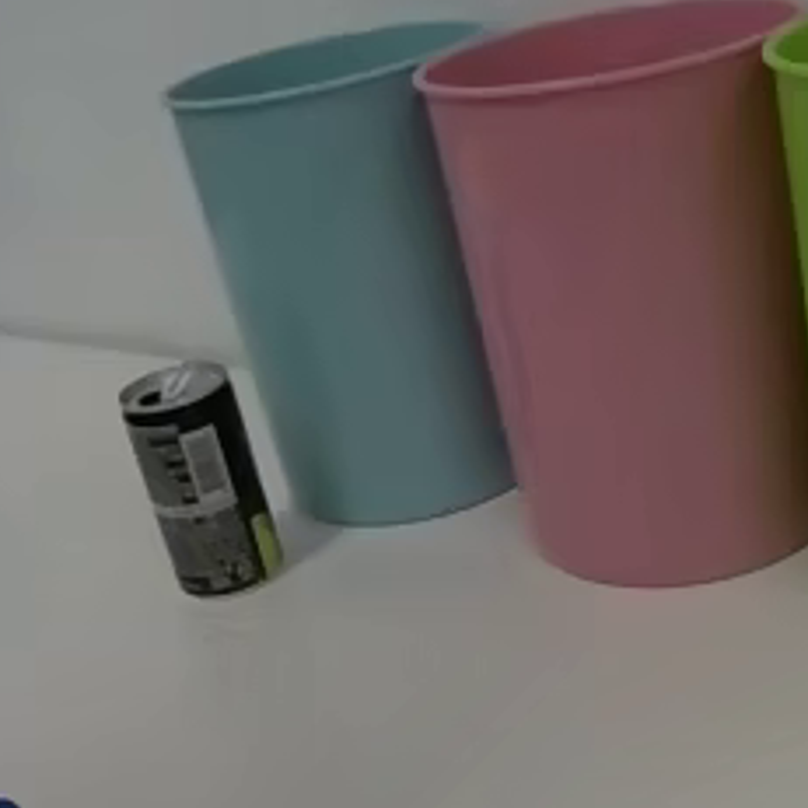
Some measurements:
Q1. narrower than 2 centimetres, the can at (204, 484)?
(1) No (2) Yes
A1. (1)

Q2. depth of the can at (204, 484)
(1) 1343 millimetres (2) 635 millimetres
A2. (2)

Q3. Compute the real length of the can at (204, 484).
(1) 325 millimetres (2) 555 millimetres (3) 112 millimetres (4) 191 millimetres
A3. (3)

